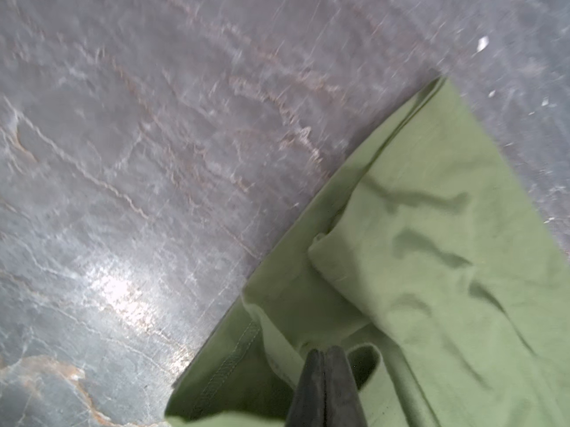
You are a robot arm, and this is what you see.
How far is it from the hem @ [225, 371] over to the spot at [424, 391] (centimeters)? approximately 12.7cm
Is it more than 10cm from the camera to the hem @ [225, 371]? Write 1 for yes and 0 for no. 1
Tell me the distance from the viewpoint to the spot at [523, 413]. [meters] approximately 0.195m
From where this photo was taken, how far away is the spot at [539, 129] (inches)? approximately 8.1in
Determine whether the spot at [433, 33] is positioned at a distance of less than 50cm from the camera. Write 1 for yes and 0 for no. 1
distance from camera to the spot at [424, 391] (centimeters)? approximately 18.5cm
